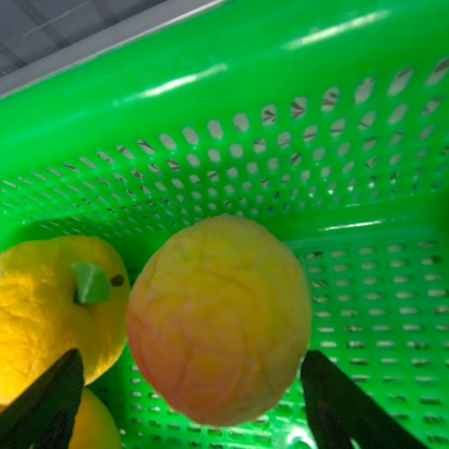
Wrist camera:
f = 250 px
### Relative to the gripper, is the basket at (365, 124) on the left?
nope

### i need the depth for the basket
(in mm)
73 millimetres.

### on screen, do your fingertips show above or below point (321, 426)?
In the shot, the fingertips are above point (321, 426).

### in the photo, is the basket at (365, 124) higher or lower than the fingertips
In the photo, the basket at (365, 124) appears higher than the fingertips.

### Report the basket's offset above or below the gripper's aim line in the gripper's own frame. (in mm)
Looks like 79 millimetres up.

